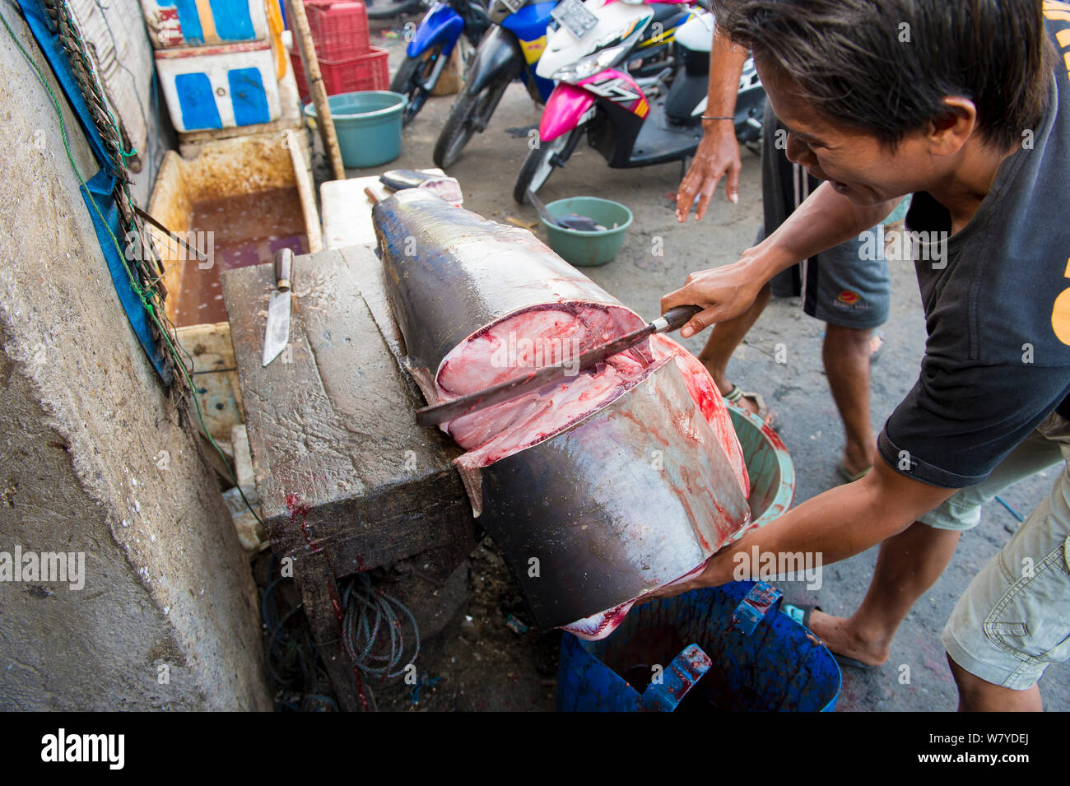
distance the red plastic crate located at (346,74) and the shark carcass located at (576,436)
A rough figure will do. About 3.35 m
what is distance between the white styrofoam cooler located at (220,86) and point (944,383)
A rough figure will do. About 2.66 m
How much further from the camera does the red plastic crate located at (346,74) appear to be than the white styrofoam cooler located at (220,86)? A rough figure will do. About 1.02 m
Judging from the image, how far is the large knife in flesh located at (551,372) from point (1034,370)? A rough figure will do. About 0.58 m
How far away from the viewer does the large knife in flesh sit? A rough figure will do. About 1.05 m
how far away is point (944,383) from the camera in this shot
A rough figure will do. About 0.93 m
